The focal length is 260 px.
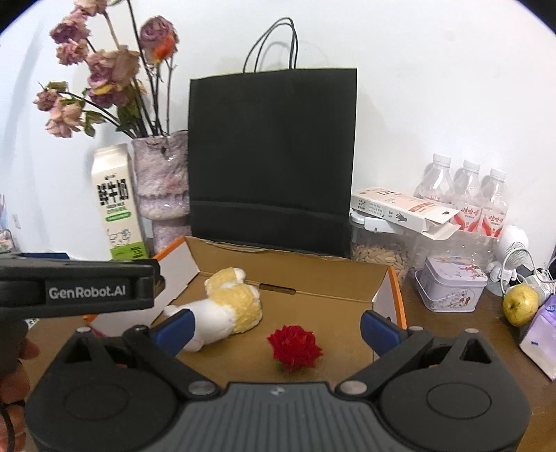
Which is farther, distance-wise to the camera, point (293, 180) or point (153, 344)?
point (293, 180)

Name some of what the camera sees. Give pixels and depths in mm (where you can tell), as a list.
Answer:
- small tin (452, 285): 317 mm
- seed jar (379, 257): 370 mm
- flat carton (400, 205): 322 mm
- apple (520, 304)

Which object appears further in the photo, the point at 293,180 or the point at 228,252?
the point at 228,252

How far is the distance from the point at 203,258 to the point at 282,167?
0.197 meters

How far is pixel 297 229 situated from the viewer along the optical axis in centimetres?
37.2

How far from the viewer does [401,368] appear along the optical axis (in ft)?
0.208

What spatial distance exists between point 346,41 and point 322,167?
250mm

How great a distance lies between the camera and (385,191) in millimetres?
388

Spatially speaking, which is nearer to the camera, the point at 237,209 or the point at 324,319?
the point at 324,319

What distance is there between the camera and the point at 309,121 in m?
0.299

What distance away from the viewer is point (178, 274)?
38.4 centimetres

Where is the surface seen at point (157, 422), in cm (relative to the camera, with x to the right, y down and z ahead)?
(-2.5, 3.6, 4.1)

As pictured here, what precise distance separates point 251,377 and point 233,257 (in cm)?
19.3

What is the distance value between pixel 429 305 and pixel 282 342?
0.242m

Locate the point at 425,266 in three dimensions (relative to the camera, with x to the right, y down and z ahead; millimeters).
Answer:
(240, 25, 372)

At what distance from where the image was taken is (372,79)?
1.115ft

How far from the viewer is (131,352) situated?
0.236ft

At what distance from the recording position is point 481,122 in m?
0.308
